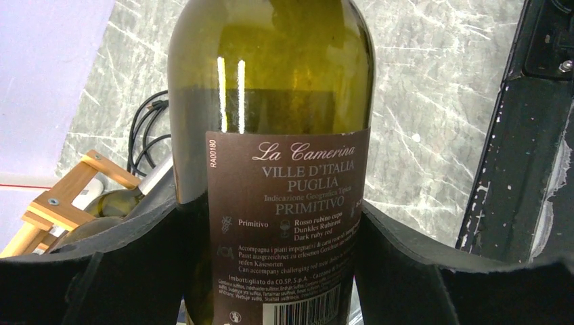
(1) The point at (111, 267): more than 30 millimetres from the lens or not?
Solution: Yep.
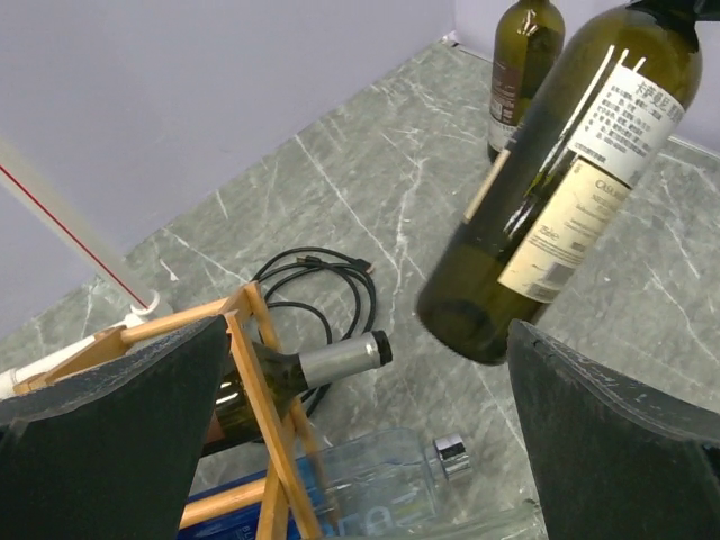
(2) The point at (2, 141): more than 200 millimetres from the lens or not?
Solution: Yep.
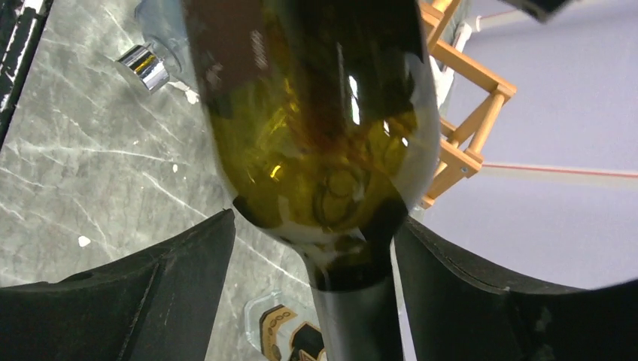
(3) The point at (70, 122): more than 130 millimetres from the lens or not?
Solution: Yep.
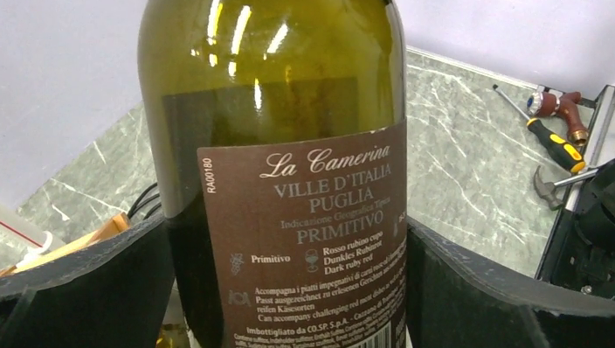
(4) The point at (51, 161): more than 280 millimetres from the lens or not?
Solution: Yep.
